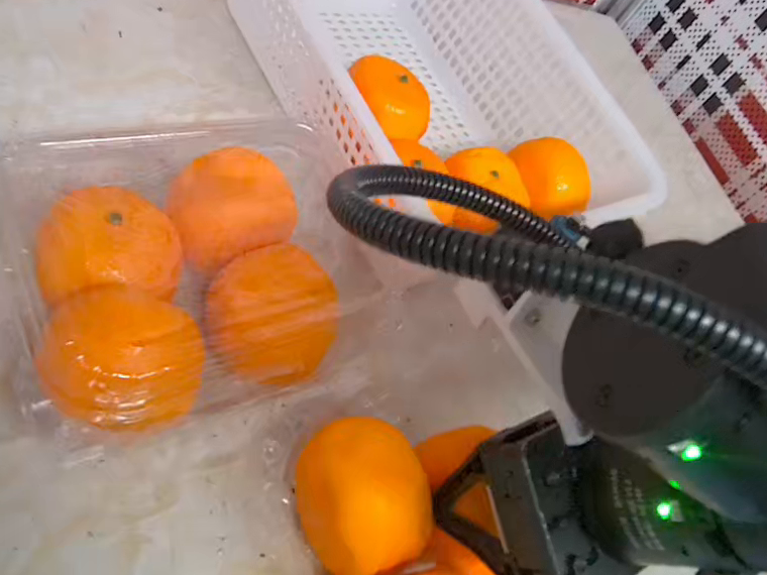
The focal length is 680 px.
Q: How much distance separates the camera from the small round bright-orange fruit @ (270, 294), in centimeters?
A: 36 cm
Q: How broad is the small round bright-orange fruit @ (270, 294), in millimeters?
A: 71 mm
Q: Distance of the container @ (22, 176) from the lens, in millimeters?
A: 396 mm
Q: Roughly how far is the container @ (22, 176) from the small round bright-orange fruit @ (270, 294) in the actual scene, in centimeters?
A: 17 cm
